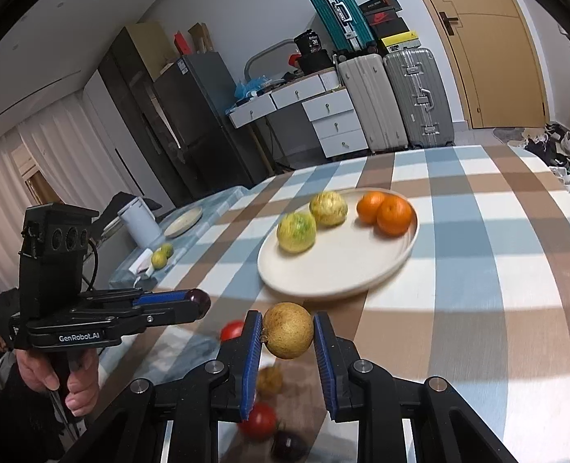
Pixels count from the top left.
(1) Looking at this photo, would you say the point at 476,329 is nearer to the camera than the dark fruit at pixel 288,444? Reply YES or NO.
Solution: NO
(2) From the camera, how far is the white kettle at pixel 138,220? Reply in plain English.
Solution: Depth: 41.3in.
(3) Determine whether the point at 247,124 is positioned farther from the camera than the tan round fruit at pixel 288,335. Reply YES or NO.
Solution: YES
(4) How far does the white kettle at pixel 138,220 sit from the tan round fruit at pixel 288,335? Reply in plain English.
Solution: 46.4in
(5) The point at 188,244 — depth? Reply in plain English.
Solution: 32.3in from the camera.
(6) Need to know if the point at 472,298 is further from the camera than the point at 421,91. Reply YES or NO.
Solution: NO
